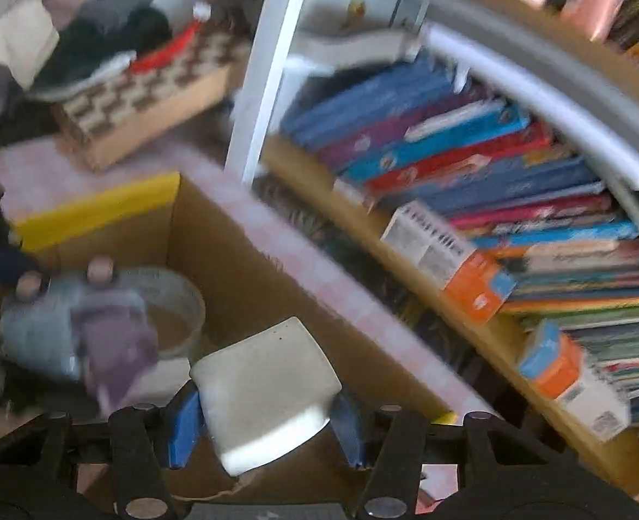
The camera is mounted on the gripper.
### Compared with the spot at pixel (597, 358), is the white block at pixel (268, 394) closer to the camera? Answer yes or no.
Yes

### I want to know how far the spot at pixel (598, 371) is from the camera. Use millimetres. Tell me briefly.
343 mm, roughly.

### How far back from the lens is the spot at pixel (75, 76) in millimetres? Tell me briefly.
Close to 468 mm.

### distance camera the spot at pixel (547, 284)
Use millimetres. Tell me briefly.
389 mm or so.

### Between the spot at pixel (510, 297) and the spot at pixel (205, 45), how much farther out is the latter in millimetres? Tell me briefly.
Around 98 mm, I think.

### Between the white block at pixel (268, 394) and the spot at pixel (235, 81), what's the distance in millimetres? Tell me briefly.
About 479 mm.

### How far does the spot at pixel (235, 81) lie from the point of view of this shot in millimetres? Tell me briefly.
It's 501 mm away.

